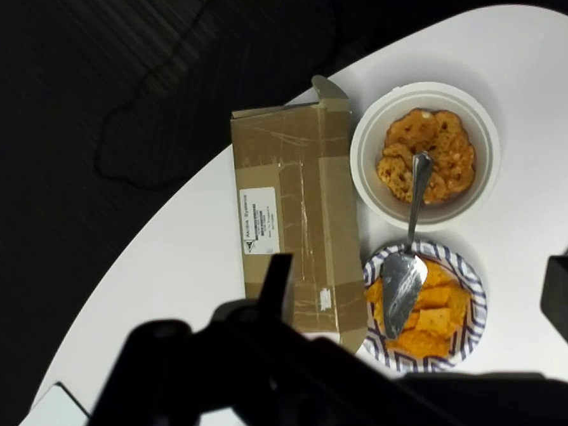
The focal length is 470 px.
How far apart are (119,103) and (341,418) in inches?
66.99

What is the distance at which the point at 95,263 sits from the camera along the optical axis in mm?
1725

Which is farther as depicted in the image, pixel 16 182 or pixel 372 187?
pixel 16 182

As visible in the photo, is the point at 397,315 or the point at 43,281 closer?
the point at 397,315

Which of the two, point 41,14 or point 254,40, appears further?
point 41,14

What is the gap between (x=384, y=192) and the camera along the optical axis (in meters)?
0.522

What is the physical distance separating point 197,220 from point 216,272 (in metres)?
0.075

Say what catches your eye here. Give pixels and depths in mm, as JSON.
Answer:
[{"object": "cardboard box", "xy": [300, 210], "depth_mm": 518}, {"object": "patterned bowl", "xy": [475, 311], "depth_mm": 497}, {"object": "metal cake spatula", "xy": [403, 287], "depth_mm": 527}]

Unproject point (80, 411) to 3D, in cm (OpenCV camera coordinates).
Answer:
(-29.9, 29.4, 71.9)

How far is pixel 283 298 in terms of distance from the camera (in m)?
0.128

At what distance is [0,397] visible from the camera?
6.302 ft

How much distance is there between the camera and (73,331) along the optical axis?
0.727m

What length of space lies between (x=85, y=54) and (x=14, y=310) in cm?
98.9

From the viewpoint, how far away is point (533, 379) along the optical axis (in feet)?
0.298

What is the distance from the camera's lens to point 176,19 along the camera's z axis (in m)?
1.536

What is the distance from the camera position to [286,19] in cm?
140.5

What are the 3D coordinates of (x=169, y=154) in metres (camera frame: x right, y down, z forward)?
(-0.376, -0.193, 1.589)

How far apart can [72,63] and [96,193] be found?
0.453 metres
